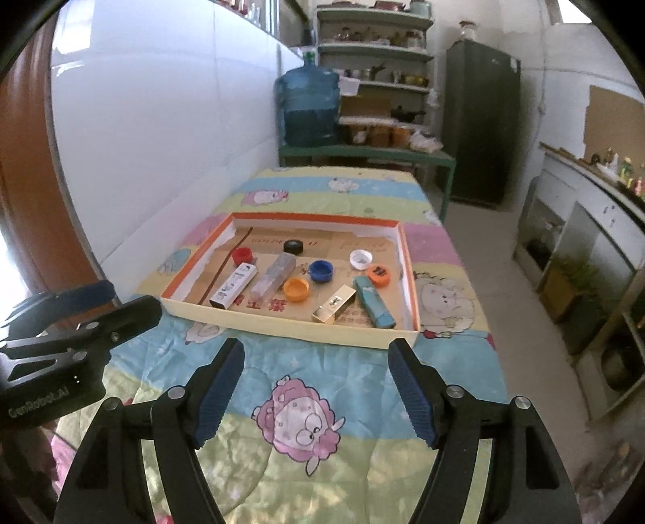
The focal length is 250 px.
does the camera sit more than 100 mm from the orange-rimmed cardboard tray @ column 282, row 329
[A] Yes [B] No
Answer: A
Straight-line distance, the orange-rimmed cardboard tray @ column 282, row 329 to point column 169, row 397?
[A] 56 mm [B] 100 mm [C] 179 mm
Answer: C
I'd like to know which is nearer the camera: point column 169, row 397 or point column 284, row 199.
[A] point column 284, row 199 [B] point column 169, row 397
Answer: B
